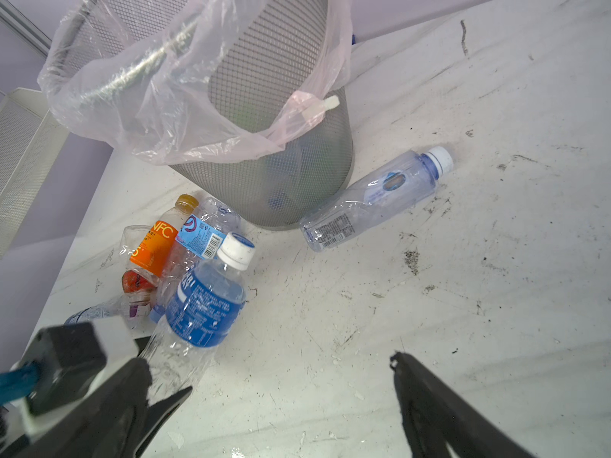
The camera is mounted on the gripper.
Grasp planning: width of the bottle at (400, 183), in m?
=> 0.055m
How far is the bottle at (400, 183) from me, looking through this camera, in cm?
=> 29.2cm
